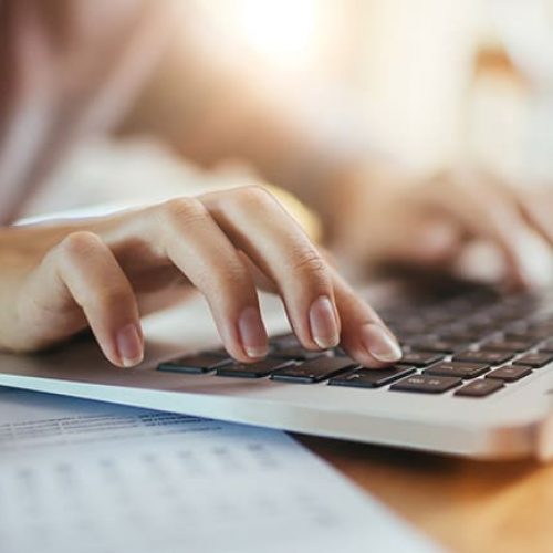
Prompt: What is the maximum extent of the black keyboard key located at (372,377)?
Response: 17 millimeters.

